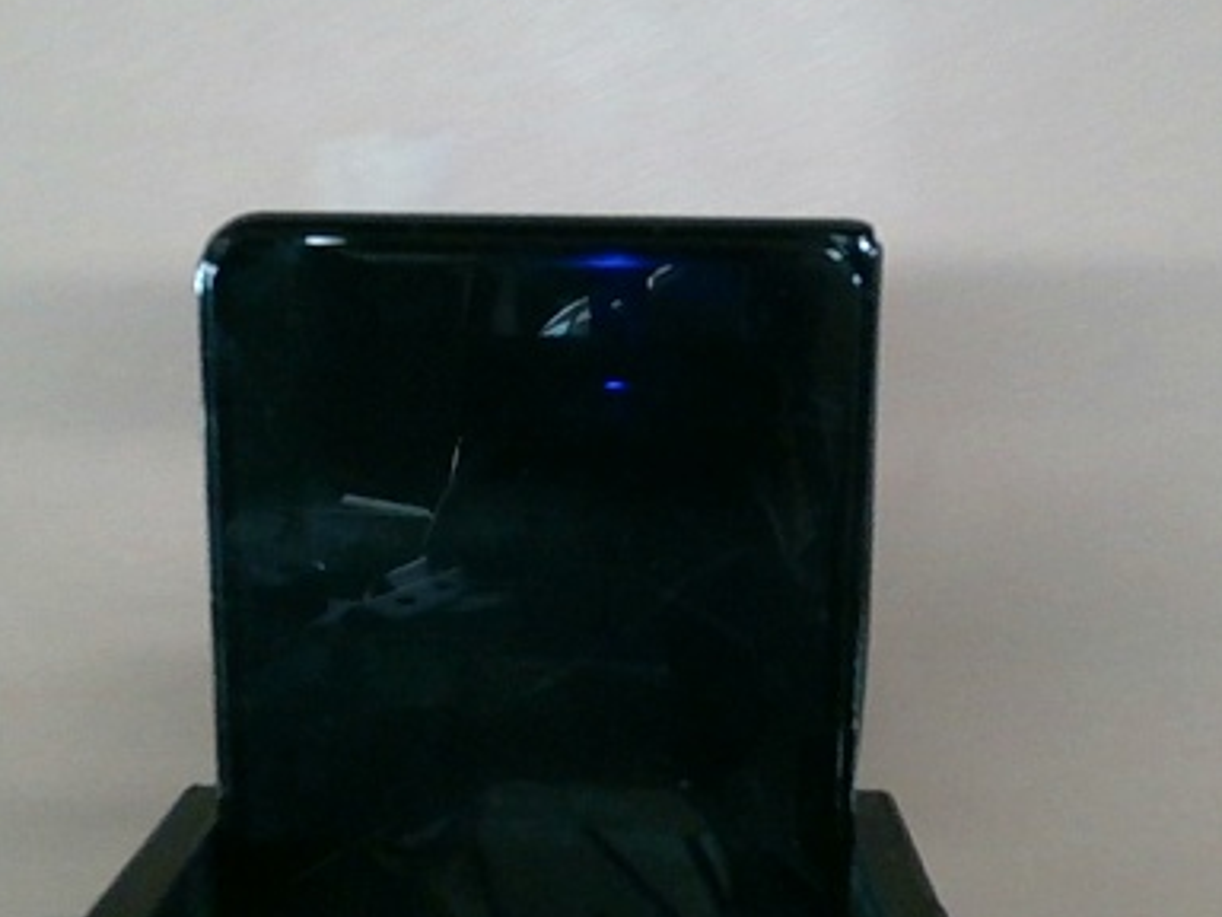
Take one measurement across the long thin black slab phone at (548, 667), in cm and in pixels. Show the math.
Physical size ≈ 7.1 cm
Opposite edges: (217, 667), (863, 667)
Size in pixels = 863 - 217 = 646 px
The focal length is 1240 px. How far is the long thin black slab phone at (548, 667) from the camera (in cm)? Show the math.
Distance from the camera = focal length × physical size / size in pixels = 1240 × 7.1 / 646 = 13.6 cm
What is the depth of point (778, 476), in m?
0.131
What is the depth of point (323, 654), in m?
0.135
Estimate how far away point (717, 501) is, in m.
0.131
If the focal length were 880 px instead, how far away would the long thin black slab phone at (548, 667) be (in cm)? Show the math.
Distance from the camera = focal length × physical size / size in pixels = 880 × 7.1 / 646 = 9.7 cm
